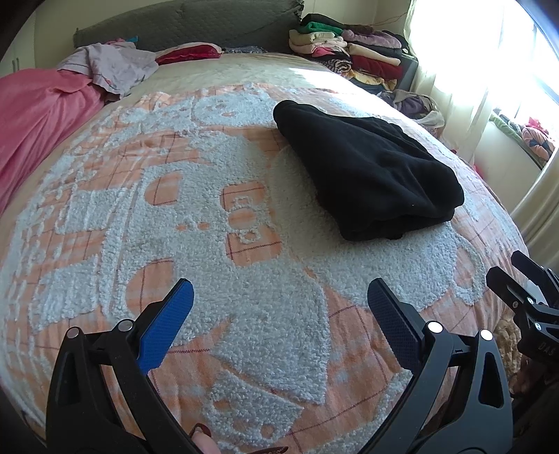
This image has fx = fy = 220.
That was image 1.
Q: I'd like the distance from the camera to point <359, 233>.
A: 18.3 centimeters
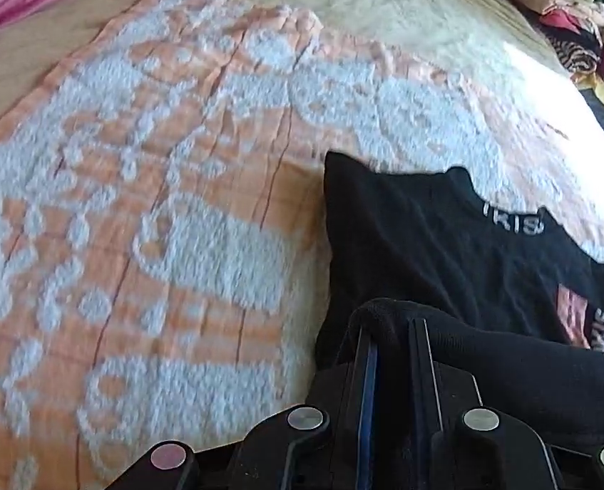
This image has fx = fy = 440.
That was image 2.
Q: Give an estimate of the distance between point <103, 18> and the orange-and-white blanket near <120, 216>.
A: 29.9 centimeters
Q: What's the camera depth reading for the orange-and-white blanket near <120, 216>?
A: 27.8 centimeters
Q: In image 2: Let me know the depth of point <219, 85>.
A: 40.8 centimeters
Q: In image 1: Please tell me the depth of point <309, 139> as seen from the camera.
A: 23.2 centimeters
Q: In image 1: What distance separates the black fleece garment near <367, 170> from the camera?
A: 18.3 centimeters
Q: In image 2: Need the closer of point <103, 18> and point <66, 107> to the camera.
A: point <66, 107>
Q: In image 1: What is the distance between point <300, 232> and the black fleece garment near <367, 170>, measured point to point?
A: 8.4 centimeters
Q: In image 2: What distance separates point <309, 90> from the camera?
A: 45.4 centimeters
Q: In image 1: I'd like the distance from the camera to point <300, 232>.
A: 19.7 centimeters
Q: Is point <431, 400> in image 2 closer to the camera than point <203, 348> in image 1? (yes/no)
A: yes
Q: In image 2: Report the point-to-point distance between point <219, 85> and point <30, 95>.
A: 18.7 centimeters
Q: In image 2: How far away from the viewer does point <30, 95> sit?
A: 31.0 centimeters
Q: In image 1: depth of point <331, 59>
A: 122.6 centimeters
